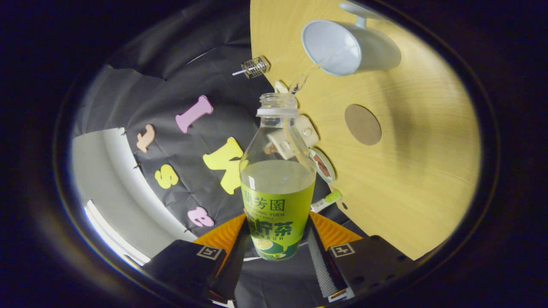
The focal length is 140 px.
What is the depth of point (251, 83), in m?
0.742
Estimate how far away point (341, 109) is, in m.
0.340
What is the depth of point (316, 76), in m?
0.326
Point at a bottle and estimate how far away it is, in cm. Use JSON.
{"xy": [276, 163], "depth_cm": 9.3}
